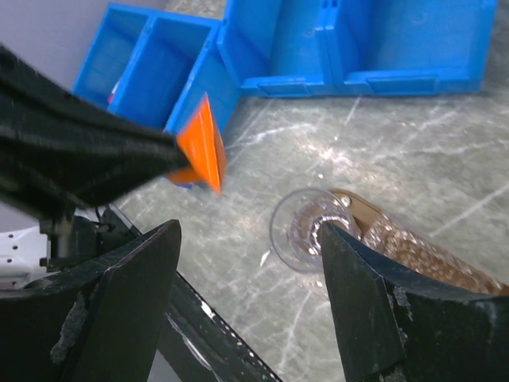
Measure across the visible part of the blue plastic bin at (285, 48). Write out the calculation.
Actual size ≈ 30.2 cm
Edge pixels: (219, 48), (487, 48)
Size in pixels = 487 − 219 = 268 px
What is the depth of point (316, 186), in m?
0.428
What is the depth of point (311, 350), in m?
0.392
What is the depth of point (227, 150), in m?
0.518
